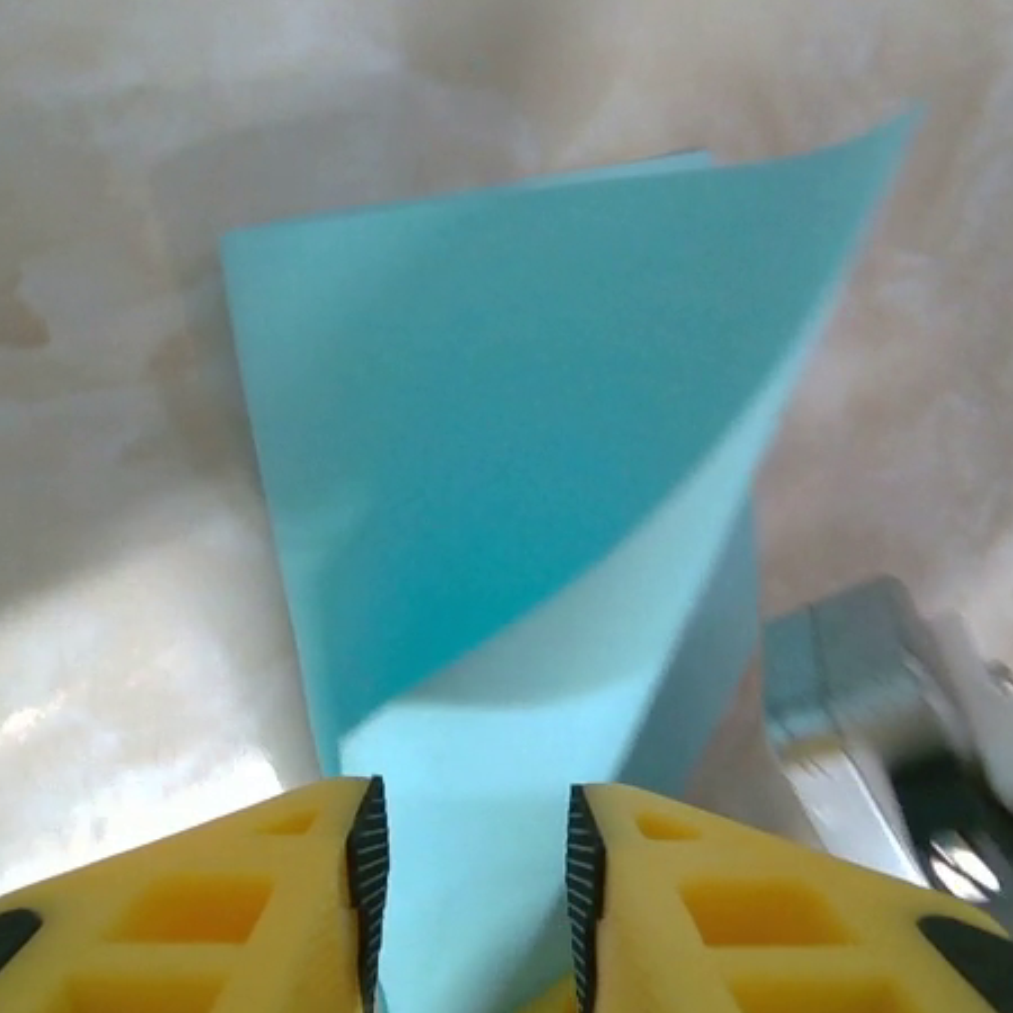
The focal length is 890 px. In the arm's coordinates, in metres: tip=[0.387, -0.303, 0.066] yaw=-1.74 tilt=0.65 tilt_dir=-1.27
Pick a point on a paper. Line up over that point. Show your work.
Paper: at (464, 334)
Spot straight below the gripper: (290, 674)
Offset right in the picture: about 0.028 m
Offset up in the picture: about 0.051 m
Picture right, in the arm's axes = (cos(yaw), sin(yaw)) = (cos(-1.74), sin(-1.74)) = (-0.168, -0.986)
Picture up, in the arm's axes = (-sin(yaw), cos(yaw)) = (0.986, -0.168)
Move = offset right * picture right + offset up * picture up = 0.028 * (-0.168, -0.986) + 0.051 * (0.986, -0.168) = (0.046, -0.036) m
Goal = tip + move = (0.387, -0.303) + (0.046, -0.036) = (0.433, -0.339) m
Length of the move = sqrt(0.046^2 + (-0.036)^2) = 0.058 m
Lined up before moving (within 0.02 m)? 0.058 >= 0.02, so no
